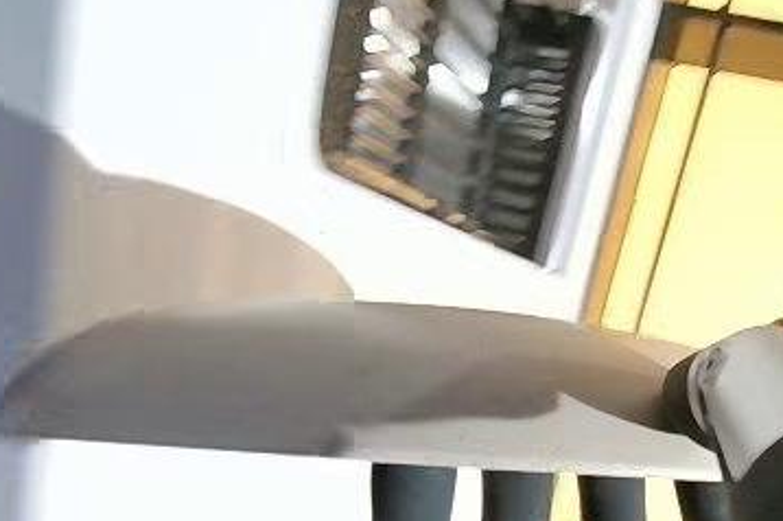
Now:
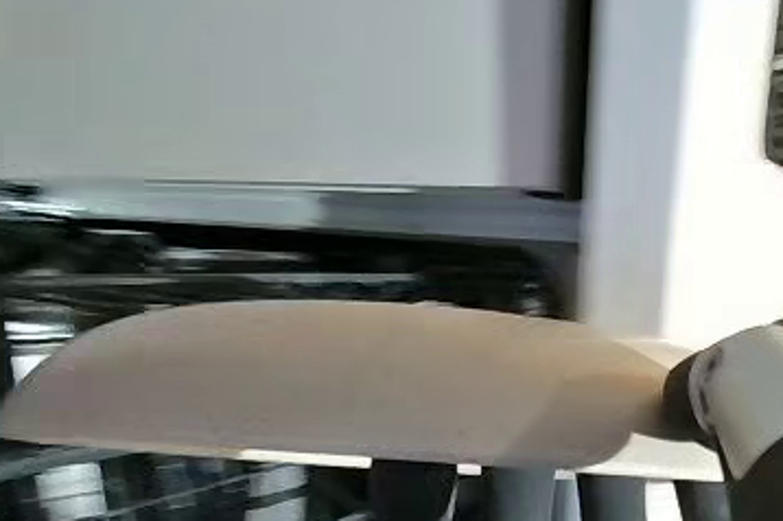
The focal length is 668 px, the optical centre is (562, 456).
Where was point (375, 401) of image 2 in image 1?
moved
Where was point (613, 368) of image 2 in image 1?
moved
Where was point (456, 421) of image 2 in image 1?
moved
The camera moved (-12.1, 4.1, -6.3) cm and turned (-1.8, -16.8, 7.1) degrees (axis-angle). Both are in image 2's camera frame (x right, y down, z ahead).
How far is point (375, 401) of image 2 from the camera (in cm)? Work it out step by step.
In image 1: it moved, so can't triangulate
Depth by eye ≈ 10.5 cm
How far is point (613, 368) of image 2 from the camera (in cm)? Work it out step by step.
In image 1: it moved, so can't triangulate
Depth by eye ≈ 10.8 cm
